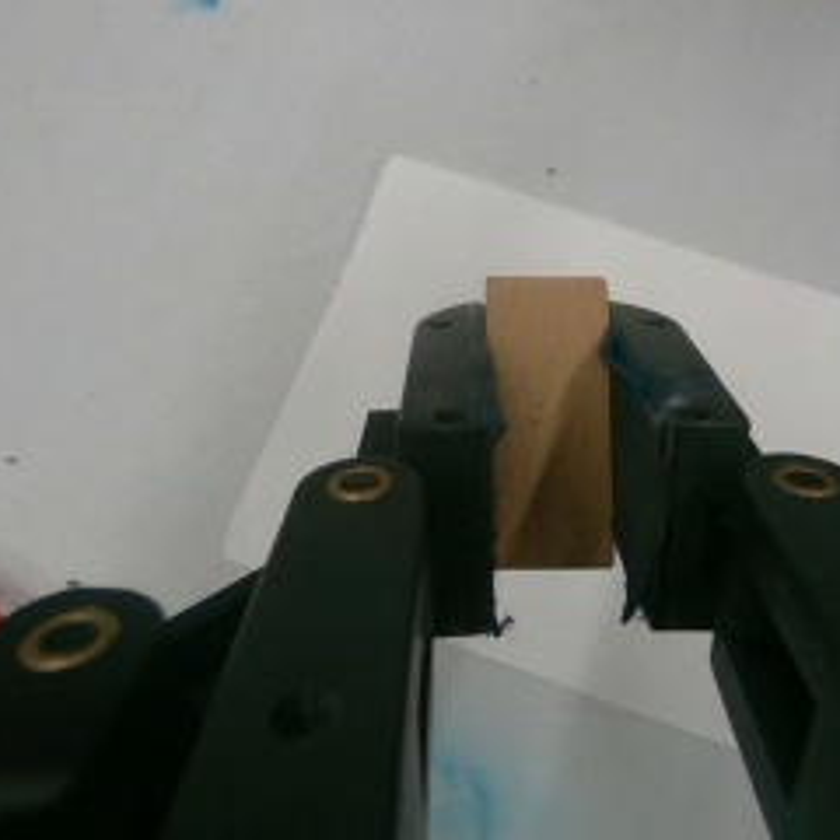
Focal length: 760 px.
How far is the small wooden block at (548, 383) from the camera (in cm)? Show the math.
Actual span ~ 3.9 cm
Opposite edges: (546, 276), (553, 567)
Apparent span = sqrt((553 - 546)**2 + (567 - 276)**2) = 291 px
Distance = focal length * actual span / apparent span = 760 * 3.9 / 291 = 10.2 cm
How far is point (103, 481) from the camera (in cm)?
17.1
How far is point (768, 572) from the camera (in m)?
0.071
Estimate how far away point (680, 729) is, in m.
0.154
